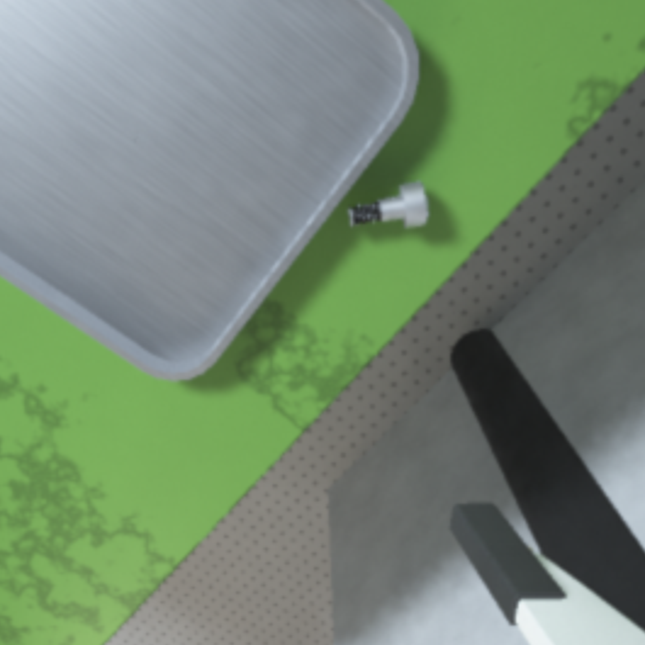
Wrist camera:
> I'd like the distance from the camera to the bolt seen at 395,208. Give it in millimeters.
298 mm from the camera.
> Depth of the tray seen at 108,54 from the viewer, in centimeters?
28.3 cm, roughly.
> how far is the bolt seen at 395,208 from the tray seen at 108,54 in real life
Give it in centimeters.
Just about 14.2 cm.
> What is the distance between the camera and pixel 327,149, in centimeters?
Its depth is about 30.0 cm.
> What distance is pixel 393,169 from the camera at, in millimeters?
307 mm or so.
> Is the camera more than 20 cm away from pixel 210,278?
Yes.
